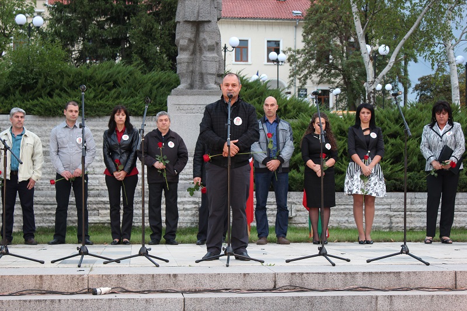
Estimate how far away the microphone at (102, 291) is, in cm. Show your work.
Edges: (91, 291), (111, 289)
True size across the view ≈ 17.4 cm
Size in pixels = sqrt((111 - 91)^2 + (291 - 289)^2) = 20 px
Focal length ≈ 1040 px
Distance = focal length * true size / size in pixels = 1040 * 17.4 / 20 = 904.8 cm
